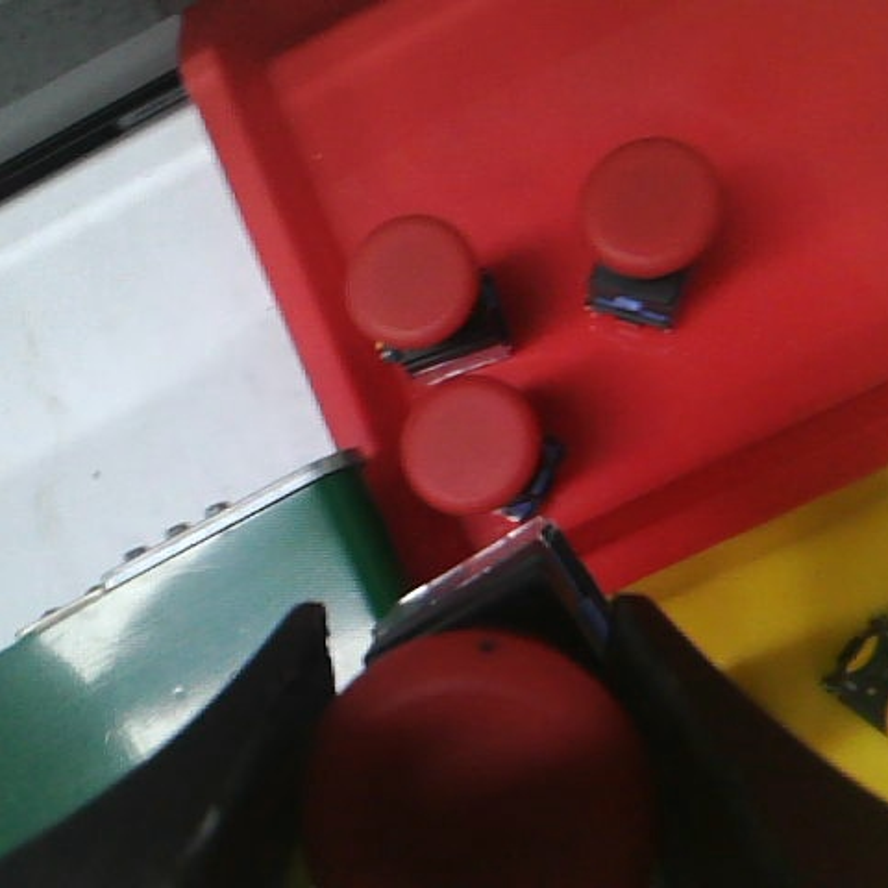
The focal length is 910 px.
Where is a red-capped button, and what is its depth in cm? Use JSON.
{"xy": [474, 433], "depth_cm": 24.5}
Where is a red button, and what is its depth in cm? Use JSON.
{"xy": [650, 195], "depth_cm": 24.6}
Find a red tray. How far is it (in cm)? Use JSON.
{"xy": [872, 309], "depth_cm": 30.5}
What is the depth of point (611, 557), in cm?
27.9
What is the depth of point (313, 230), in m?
0.330
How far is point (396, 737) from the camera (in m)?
0.090
